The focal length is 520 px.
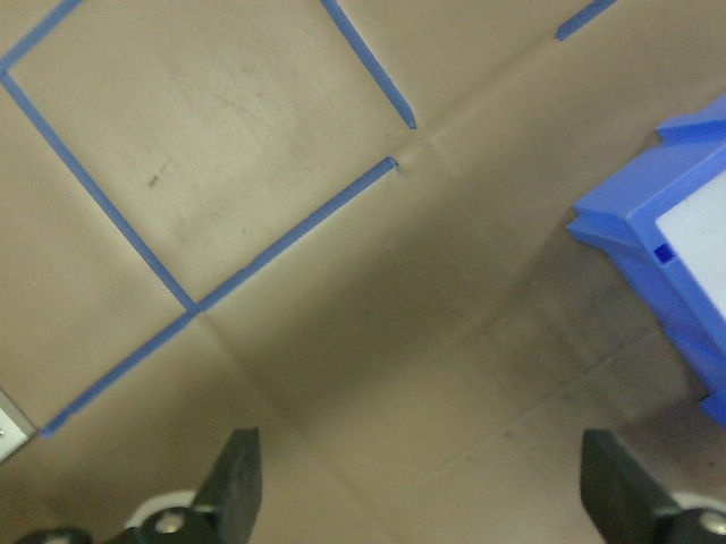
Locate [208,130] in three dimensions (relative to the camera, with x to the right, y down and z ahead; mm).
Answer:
(-125, -111, 412)

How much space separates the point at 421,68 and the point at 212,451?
36.6cm

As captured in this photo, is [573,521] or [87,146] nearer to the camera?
[87,146]

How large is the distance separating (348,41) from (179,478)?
39.9 cm

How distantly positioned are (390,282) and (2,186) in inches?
12.91

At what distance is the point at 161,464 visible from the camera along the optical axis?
0.470m

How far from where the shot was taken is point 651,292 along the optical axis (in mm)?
366

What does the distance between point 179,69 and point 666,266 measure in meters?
0.363

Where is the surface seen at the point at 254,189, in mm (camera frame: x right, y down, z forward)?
(-90, -66, 419)

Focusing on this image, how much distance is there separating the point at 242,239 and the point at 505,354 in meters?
0.235

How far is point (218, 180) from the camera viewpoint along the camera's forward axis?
419 millimetres

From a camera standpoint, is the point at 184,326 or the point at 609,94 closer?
the point at 609,94

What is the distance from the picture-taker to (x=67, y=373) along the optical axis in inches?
18.03

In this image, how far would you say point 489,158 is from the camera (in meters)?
0.404

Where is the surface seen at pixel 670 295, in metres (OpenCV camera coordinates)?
(0.186, 0.014, 0.321)

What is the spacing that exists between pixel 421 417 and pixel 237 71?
12.49 inches

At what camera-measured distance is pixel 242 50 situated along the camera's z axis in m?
0.399

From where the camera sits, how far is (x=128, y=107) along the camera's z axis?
0.412m

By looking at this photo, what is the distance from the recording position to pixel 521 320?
427mm

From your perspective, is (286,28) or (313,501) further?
(313,501)

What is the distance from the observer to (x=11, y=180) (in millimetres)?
428
